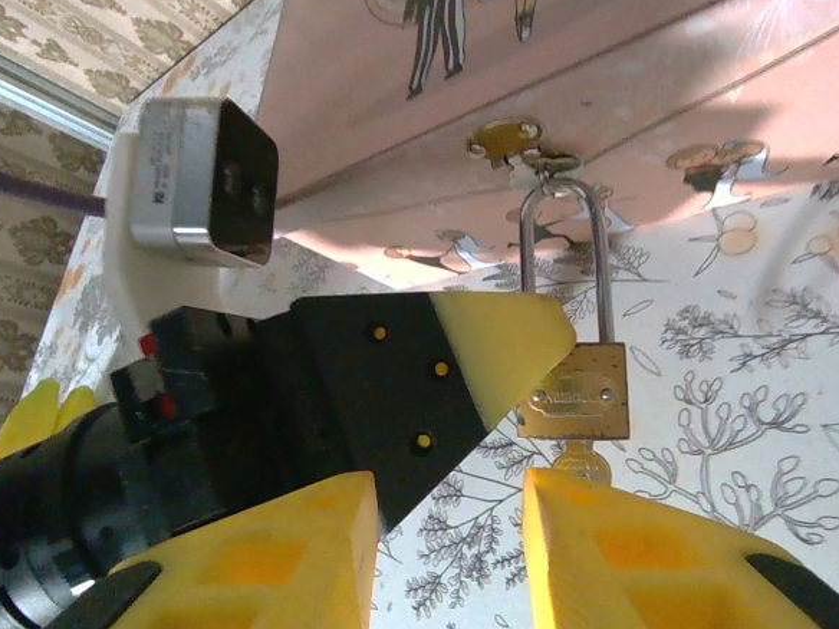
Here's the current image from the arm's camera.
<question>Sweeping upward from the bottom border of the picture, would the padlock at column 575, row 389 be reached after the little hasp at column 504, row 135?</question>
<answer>No</answer>
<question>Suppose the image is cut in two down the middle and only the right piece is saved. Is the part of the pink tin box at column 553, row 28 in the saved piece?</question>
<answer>Yes</answer>
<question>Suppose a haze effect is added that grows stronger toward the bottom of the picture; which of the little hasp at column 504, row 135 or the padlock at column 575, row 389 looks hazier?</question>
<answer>The padlock</answer>
